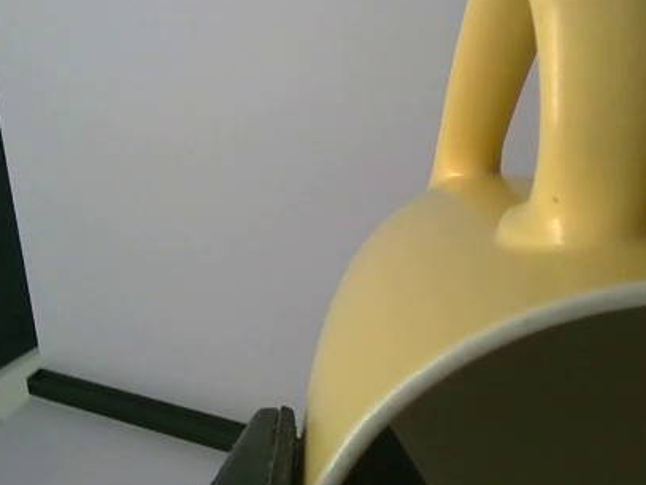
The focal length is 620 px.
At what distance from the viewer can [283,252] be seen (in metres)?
0.663

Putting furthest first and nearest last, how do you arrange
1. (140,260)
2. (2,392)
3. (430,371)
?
1. (2,392)
2. (140,260)
3. (430,371)

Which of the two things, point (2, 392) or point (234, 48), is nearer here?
point (234, 48)

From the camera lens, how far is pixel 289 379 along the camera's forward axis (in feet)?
2.378

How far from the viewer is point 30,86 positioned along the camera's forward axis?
2.258 ft

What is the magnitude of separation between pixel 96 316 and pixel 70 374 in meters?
0.118

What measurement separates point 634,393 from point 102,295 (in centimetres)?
73.6

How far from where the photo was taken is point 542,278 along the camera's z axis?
68 mm

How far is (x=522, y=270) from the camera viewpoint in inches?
2.81

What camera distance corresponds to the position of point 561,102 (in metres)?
0.069

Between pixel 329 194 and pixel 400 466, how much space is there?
1.814 feet

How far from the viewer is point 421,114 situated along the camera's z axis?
56.5 centimetres

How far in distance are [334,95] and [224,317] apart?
29.3 centimetres

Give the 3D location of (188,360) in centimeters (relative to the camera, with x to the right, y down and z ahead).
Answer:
(-16.6, 14.5, 76.5)

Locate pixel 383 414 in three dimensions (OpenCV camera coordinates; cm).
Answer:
(0.7, 1.9, 6.9)

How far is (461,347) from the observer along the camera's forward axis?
65 millimetres

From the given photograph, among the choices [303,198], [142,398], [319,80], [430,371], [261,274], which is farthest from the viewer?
[142,398]

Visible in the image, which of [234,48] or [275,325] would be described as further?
[275,325]

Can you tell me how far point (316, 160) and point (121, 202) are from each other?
0.247 metres

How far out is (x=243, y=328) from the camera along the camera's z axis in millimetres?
719

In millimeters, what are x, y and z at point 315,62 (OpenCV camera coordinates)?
(-8, -169, 576)

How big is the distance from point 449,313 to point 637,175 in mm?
25
